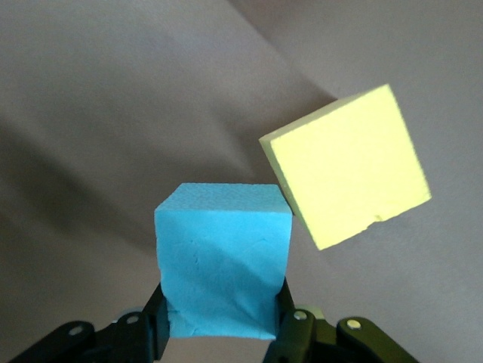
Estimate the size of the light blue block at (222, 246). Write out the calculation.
True size ≈ 7.6 cm
Edge pixels: (221, 335), (223, 184)
Size in pixels = √((223 - 221)² + (335 - 184)²) = 151 px
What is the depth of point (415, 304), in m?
0.212
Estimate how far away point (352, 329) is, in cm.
10.3
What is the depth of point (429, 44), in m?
0.183
